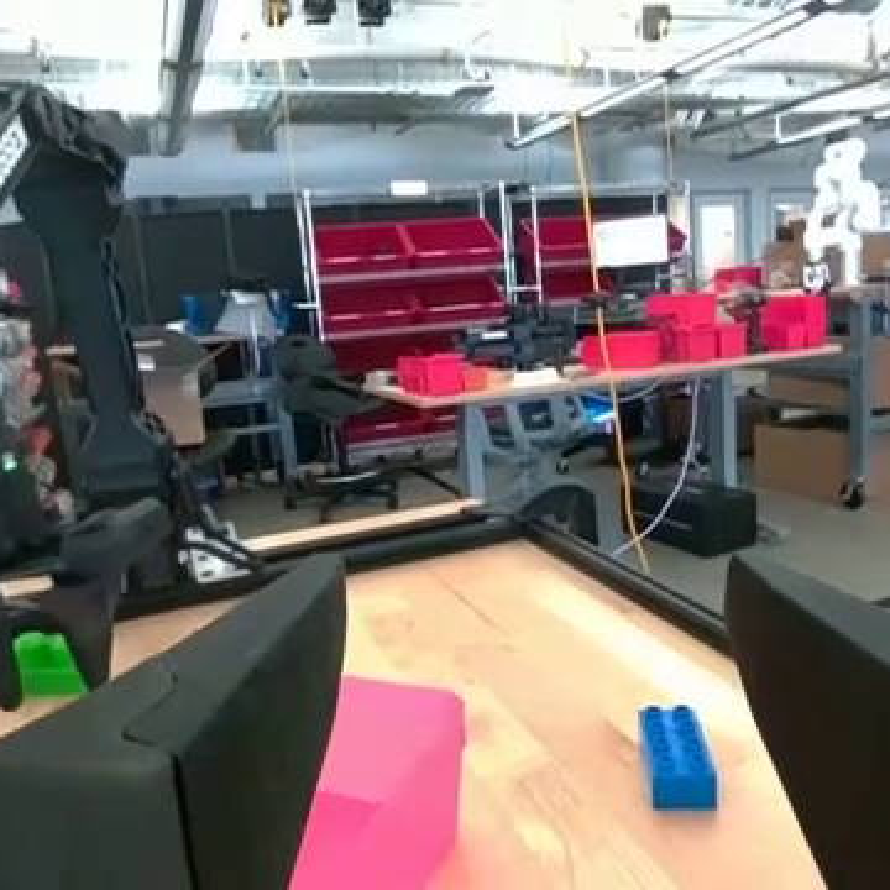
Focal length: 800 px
The blue block @ (678,757): how wide, in centimeters? Round it. Leave out the unit. 3
So how far away from us is the blue block @ (678,757) in this picture, in centimeters? Round it. Leave out the unit. 41
